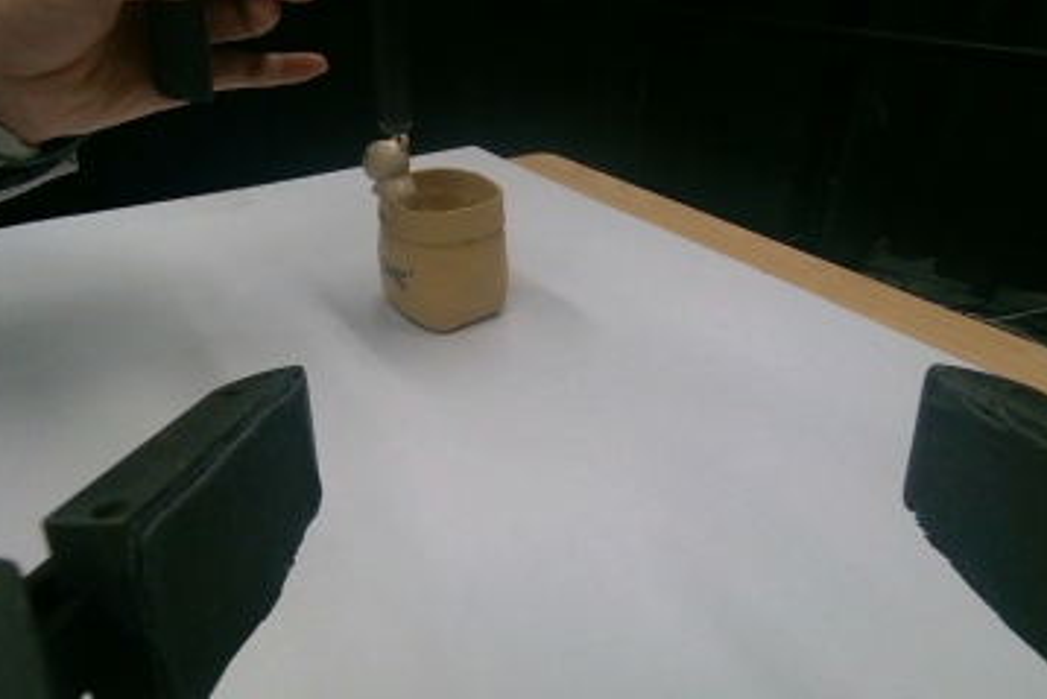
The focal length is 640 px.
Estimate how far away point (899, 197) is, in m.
1.87
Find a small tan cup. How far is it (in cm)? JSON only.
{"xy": [443, 226], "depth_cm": 34.5}
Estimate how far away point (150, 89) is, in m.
0.30
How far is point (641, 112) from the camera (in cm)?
143.1
